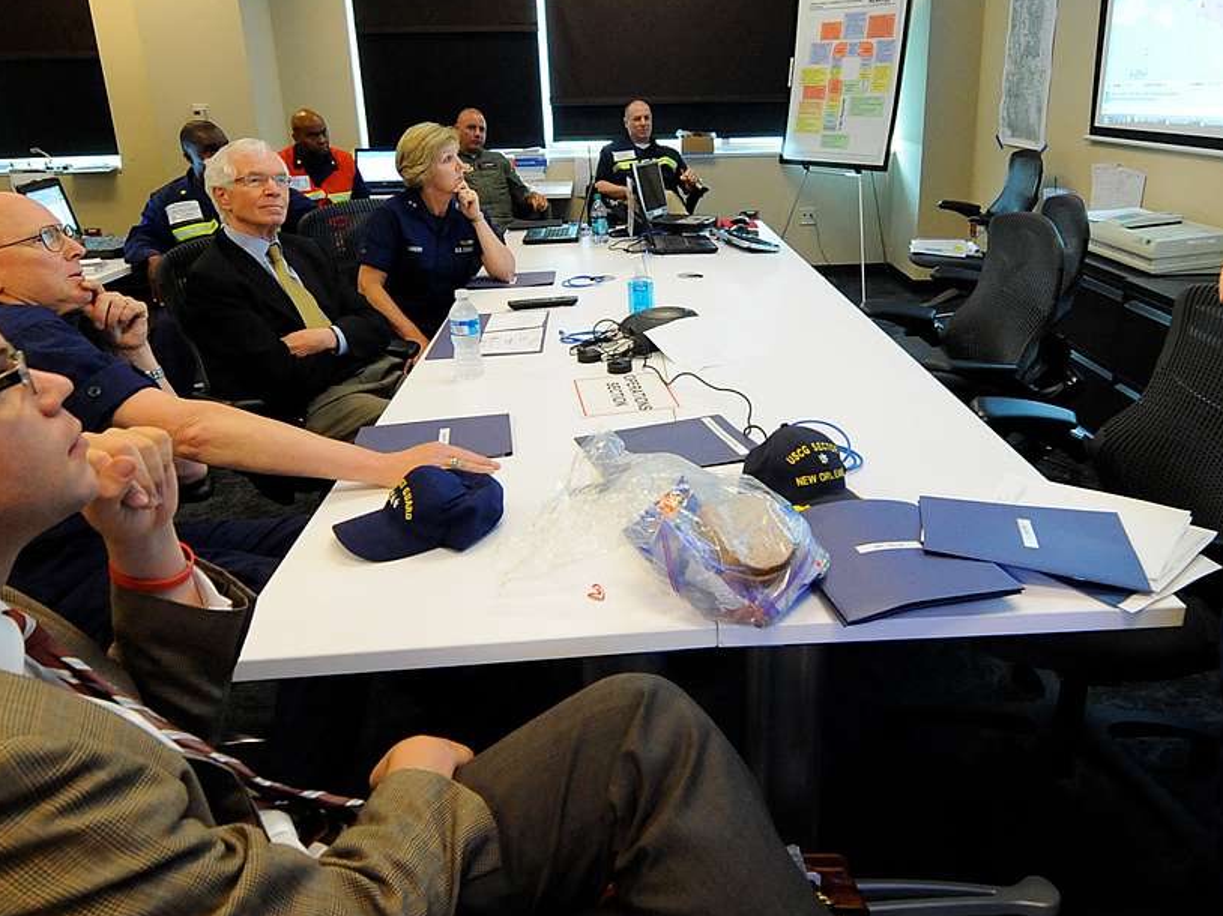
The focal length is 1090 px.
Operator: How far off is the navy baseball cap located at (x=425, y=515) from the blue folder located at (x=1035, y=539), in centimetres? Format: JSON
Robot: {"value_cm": 75.5}
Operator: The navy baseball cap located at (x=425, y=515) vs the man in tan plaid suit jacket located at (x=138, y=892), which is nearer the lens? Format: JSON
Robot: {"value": "man in tan plaid suit jacket"}
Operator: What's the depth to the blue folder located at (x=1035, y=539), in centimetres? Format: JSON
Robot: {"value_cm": 133.3}
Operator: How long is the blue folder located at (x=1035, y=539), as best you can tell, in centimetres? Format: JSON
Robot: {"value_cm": 27.8}
